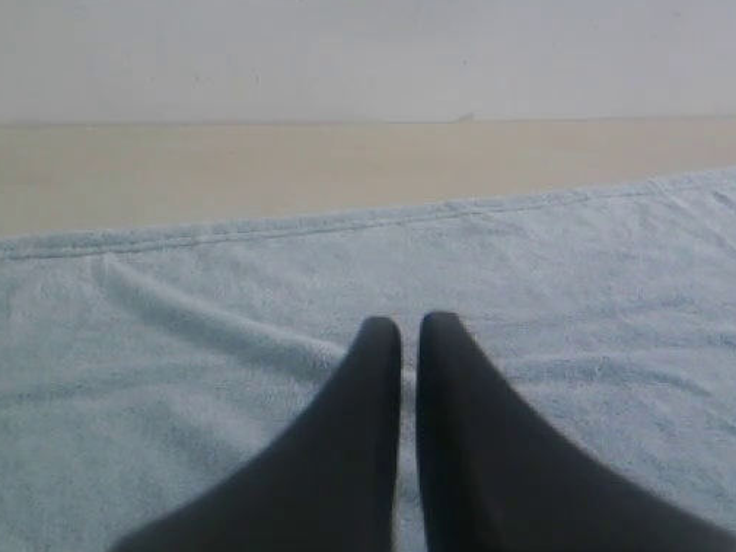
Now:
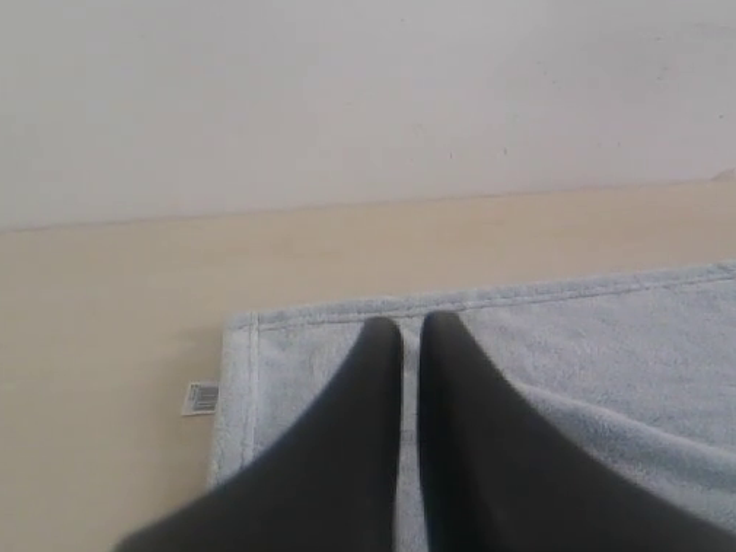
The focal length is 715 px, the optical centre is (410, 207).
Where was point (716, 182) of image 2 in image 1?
[456, 125]
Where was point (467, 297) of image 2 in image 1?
[200, 231]
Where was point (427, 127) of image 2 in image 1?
[169, 44]
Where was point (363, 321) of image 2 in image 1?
[78, 255]
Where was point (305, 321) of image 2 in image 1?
[6, 255]
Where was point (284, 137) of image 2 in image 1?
out of view
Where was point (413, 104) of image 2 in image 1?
[152, 17]
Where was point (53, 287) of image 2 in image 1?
out of view
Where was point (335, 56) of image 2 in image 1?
out of view
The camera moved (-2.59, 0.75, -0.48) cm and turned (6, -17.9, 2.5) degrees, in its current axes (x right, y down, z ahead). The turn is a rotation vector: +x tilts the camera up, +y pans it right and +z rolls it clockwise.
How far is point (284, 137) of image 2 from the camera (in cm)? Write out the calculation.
In image 1: out of view, so can't triangulate
Depth by eye: about 67.5 cm
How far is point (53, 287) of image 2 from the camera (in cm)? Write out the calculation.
In image 1: out of view, so can't triangulate
Depth by eye: about 58.7 cm
